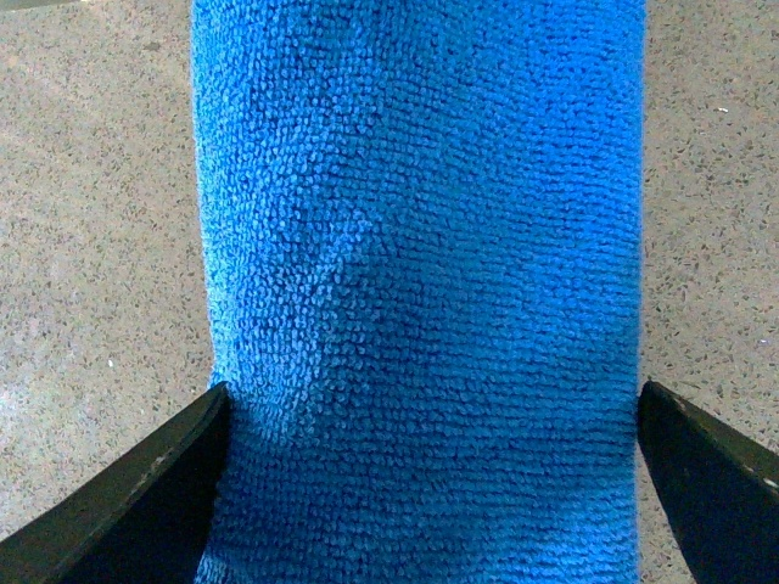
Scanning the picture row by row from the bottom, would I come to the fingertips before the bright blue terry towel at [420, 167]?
yes
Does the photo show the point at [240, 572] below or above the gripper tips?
below
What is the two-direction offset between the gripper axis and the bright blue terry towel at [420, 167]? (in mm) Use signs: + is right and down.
-3, -47
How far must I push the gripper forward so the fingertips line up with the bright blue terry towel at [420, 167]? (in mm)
8
